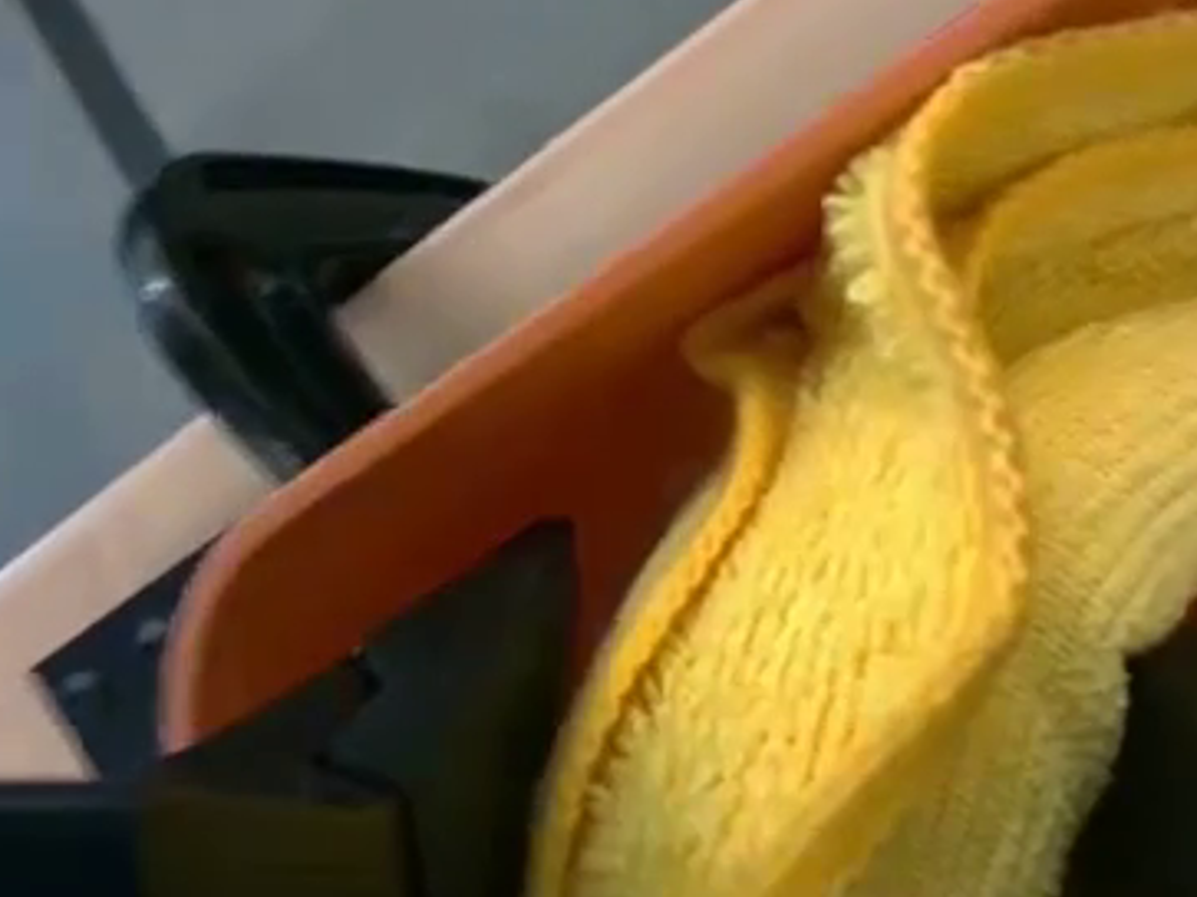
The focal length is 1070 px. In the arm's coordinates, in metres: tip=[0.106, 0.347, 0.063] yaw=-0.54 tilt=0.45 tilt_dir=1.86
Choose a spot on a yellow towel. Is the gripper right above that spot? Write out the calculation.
Yellow towel: at (862, 733)
Spot straight below the gripper: (770, 565)
Error right in the image ~ 0.017 m
Error up in the image ~ -0.001 m
Image right, in the arm's axes = (cos(yaw), sin(yaw)) = (cos(-0.54), sin(-0.54)) = (0.858, -0.514)
Image up, in the arm's axes = (-sin(yaw), cos(yaw)) = (0.514, 0.858)
Move = error right * image right + error up * image up = 0.017 * (0.858, -0.514) + (-0.001) * (0.514, 0.858) = (0.014, -0.010) m
Target = tip + move = (0.106, 0.347) + (0.014, -0.010) = (0.120, 0.337) m
Length of the move = sqrt(0.014**2 + (-0.010)**2) = 0.017 m
Lined up (within 0.02 m)? 0.017 < 0.02, so yes
